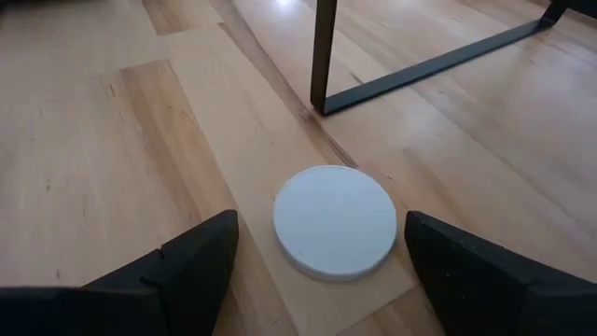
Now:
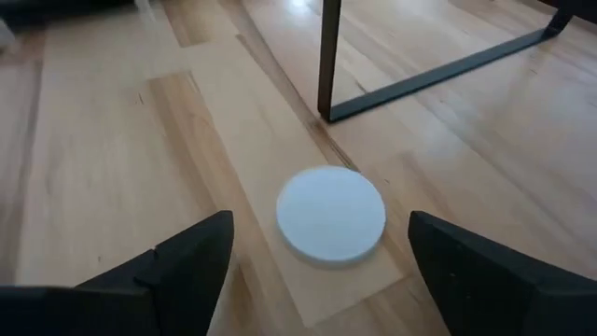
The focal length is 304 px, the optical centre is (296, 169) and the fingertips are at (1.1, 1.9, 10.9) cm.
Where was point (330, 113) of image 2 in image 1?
[324, 106]
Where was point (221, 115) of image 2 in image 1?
[204, 108]
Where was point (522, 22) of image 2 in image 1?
[517, 13]
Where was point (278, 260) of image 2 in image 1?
[273, 272]
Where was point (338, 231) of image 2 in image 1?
[342, 237]
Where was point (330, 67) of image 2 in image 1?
[326, 56]
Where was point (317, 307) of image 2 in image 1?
[319, 325]
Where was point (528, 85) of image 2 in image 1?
[526, 75]
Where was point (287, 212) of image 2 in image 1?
[285, 219]
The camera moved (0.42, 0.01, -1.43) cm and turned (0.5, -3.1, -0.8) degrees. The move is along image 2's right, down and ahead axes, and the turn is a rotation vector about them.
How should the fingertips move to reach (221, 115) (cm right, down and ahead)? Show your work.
Match in image 1: (204, 108)
Lens distortion: small
Without the rotation = (204, 108) rotated by (-0.5, 3.1, 0.8) degrees = (223, 110)
Disparity in y = 110 - 115 = -5 px, too small to triangulate
Depth by eye ~ 17.4 cm
Right of the camera = (x - centre x) * depth / focal length = (221 - 296) * 17.4 / 304 = -4.3 cm
Down from the camera = (y - centre y) * depth / focal length = (115 - 169) * 17.4 / 304 = -3.1 cm
From the fingertips = (right, down, depth) - fingertips = (-4.3, -3.1, 17.4) - (1.1, 1.9, 10.9) = (-5.4, -5.0, 6.5) cm
Between the fingers? no
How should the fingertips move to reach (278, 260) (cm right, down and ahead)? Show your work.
Match in image 1: (273, 272)
Lens distortion: small
Without the rotation = (273, 272) rotated by (-0.5, 3.1, 0.8) degrees = (288, 274)
Disparity in y = 274 - 260 = 14 px
Pixels from centre = 274 - 169 = 105 px
Depth = (focal length * move down - pixels from centre * move ahead) / disparity = (304 * 0.01 - 105 * (-1.43)) / 14 = (3.04 - (-150.15)) / 14 = 153.19 / 14 = 10.9 cm
Right of the camera = (x - centre x) * depth / focal length = (278 - 296) * 10.9 / 304 = -0.6 cm
Down from the camera = (y - centre y) * depth / focal length = (260 - 169) * 10.9 / 304 = 3.3 cm
From the fingertips = (right, down, depth) - fingertips = (-0.6, 3.3, 10.9) - (1.1, 1.9, 10.9) = (-1.7, 1.4, 0.0) cm
Between the fingers? maybe
